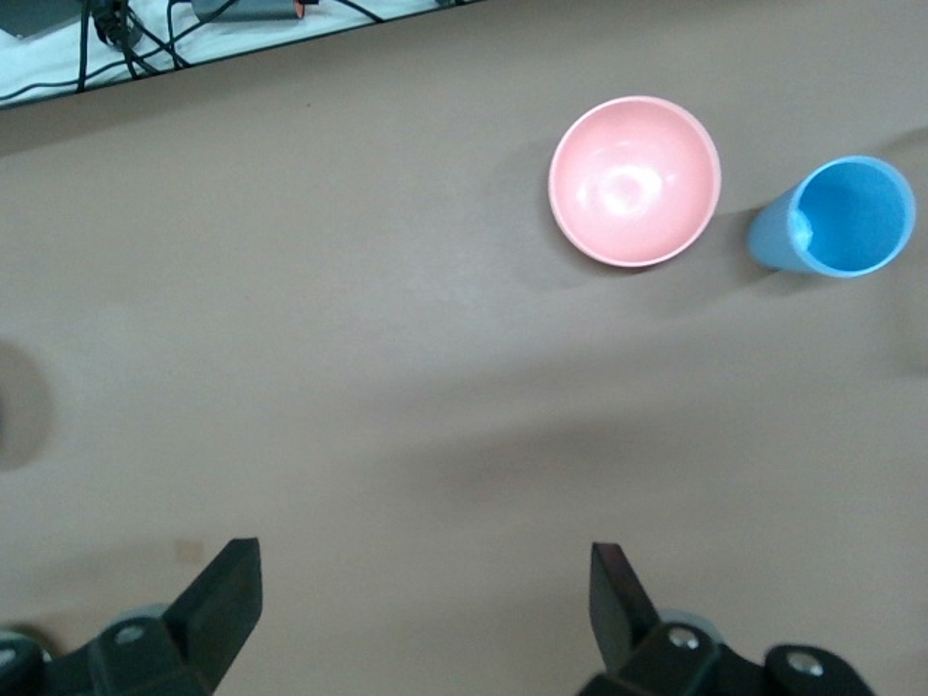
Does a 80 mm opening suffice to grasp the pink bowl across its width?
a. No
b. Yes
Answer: a
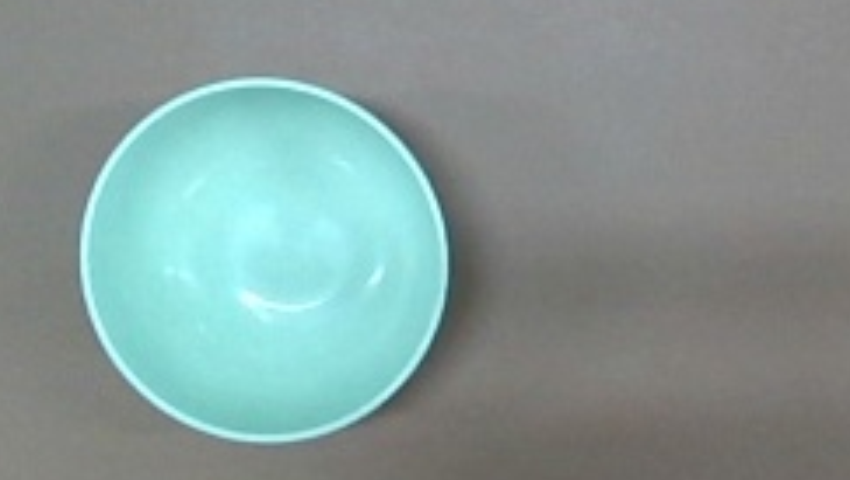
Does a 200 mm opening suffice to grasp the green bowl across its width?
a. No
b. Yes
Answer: b
